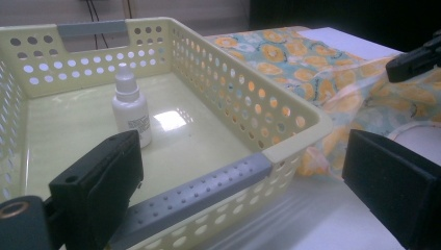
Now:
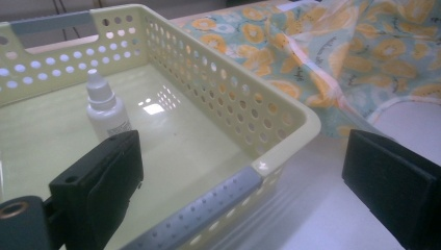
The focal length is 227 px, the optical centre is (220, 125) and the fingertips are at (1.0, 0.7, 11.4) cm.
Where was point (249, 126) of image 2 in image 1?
[262, 130]
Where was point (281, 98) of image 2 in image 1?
[295, 101]
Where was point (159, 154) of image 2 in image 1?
[172, 153]
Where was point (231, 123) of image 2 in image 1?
[245, 128]
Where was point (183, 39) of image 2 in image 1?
[206, 47]
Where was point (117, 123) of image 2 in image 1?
[138, 115]
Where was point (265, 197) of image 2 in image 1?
[272, 202]
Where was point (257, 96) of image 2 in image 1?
[272, 100]
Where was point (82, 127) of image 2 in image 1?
[104, 121]
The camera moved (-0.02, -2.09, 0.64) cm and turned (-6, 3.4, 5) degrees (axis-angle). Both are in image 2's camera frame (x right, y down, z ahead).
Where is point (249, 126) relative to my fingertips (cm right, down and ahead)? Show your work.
Same point in image 1: (262, 130)
Lens distortion: small
With the camera's turn undone = (262, 130) rotated by (6, -3.4, -5) degrees = (248, 103)
Shift in y = 103 - 126 = -23 px
Pixels from centre = 103 - 125 = -22 px
Depth = (focal length * move down - pixels from centre * move ahead) / shift = (227 * (-2.09) - (-22) * 0.64) / (-23) = (-474.43 - (-14.08)) / (-23) = -460.35 / (-23) = 20.0 cm
Right of the camera = (x - centre x) * depth / focal length = (249 - 220) * 20.0 / 227 = 2.6 cm
Down from the camera = (y - centre y) * depth / focal length = (126 - 125) * 20.0 / 227 = 0.1 cm
Offset = (right, down, depth) - fingertips = (2.6, 0.1, 20.0) - (1.0, 0.7, 11.4) = (1.6, -0.6, 8.6) cm
Would the fingertips close on that exact spot? no
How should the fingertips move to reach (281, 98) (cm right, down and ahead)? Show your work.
Same point in image 1: (295, 101)
Lens distortion: small
With the camera's turn undone = (295, 101) rotated by (6, -3.4, -5) degrees = (278, 71)
Shift in y = 71 - 98 = -27 px
Pixels from centre = 71 - 125 = -54 px
Depth = (focal length * move down - pixels from centre * move ahead) / shift = (227 * (-2.09) - (-54) * 0.64) / (-27) = (-474.43 - (-34.56)) / (-27) = -439.87 / (-27) = 16.3 cm
Right of the camera = (x - centre x) * depth / focal length = (281 - 220) * 16.3 / 227 = 4.4 cm
Down from the camera = (y - centre y) * depth / focal length = (98 - 125) * 16.3 / 227 = -1.9 cm
Offset = (right, down, depth) - fingertips = (4.4, -1.9, 16.3) - (1.0, 0.7, 11.4) = (3.4, -2.6, 4.9) cm
Would the fingertips close on that exact spot? no
